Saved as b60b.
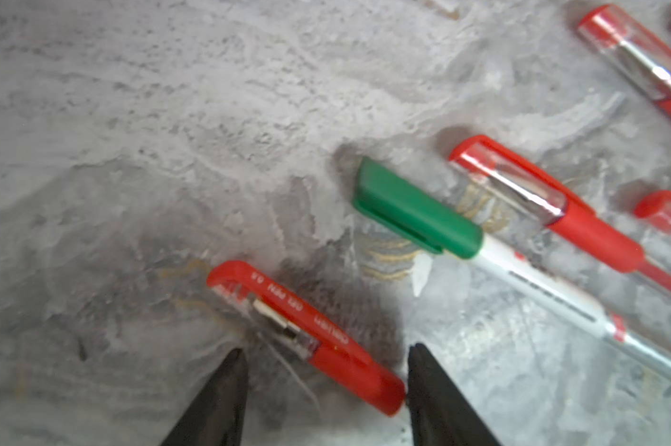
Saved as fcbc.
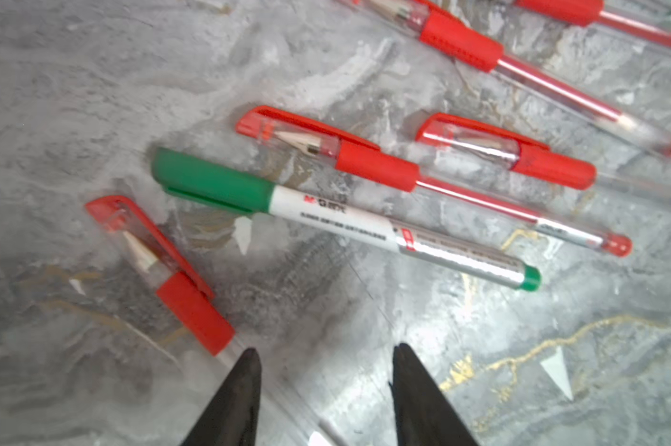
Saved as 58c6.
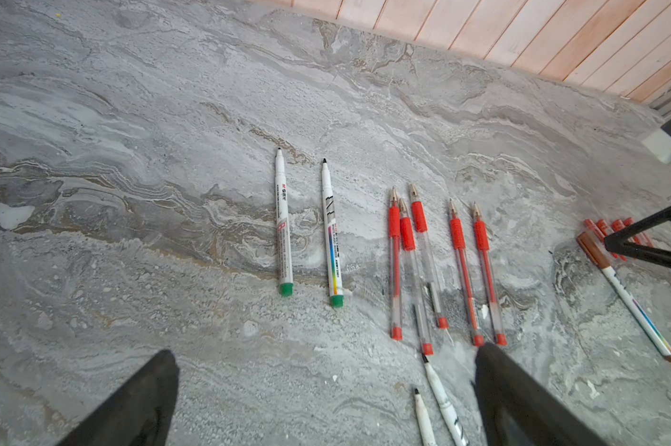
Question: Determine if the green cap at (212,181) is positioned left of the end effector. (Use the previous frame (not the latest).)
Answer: Yes.

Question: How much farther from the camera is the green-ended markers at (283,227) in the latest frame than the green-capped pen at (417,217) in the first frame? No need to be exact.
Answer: 18cm.

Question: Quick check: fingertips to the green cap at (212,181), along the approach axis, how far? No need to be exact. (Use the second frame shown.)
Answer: 4cm.

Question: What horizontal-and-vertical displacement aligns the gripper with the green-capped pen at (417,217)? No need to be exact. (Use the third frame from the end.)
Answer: Right by 3cm / up by 4cm.

